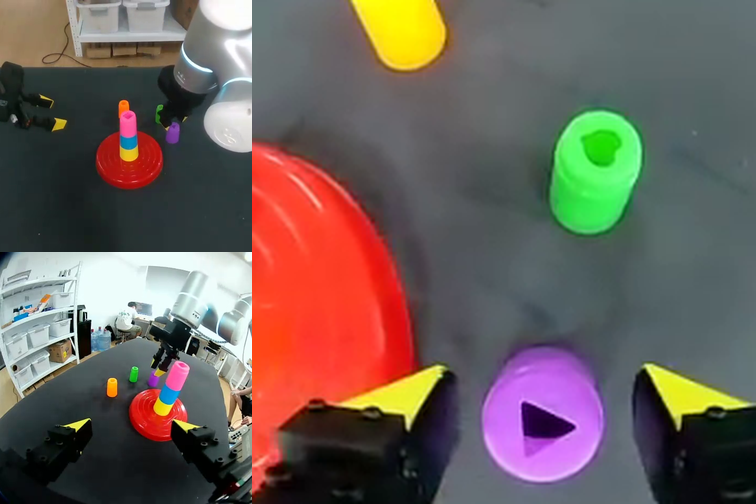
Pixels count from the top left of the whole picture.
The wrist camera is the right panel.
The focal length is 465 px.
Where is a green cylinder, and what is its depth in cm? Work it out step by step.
Pixel: (594, 169)
Edge pixels: (554, 159), (634, 186)
Size in the image = √((634 − 554)² + (186 − 159)²) = 84 px
Real size ≈ 2.3 cm
Depth = focal length × real size / size in the image = 465 × 2.3 / 84 = 12.7 cm
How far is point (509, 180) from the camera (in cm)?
17.4
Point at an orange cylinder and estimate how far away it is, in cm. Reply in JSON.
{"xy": [395, 3], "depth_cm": 15.0}
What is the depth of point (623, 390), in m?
0.155
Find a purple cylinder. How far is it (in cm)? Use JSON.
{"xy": [542, 411], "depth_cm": 10.8}
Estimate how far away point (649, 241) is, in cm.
16.8
